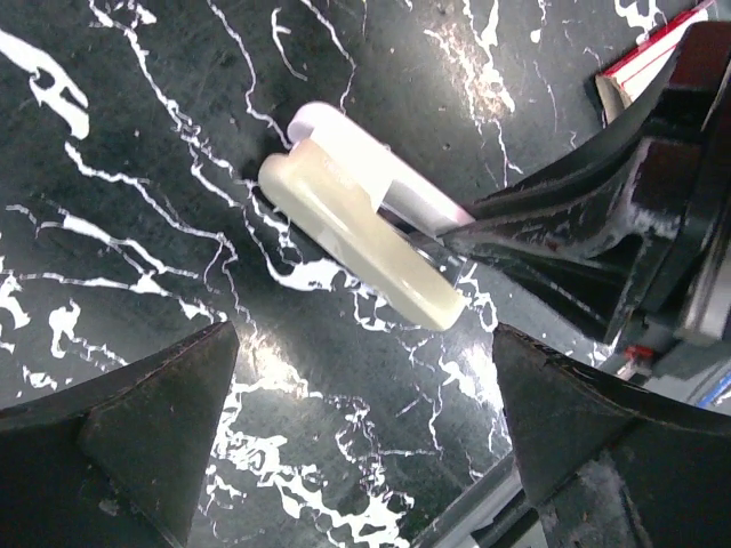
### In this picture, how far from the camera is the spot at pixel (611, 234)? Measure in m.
0.100 m

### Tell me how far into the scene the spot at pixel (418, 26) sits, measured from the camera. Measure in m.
0.195 m

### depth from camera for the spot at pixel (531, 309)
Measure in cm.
25.8 cm

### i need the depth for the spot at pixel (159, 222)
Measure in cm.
17.9 cm

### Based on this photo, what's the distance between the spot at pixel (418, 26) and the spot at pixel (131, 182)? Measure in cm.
13.8 cm

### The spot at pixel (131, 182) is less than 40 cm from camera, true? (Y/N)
Y

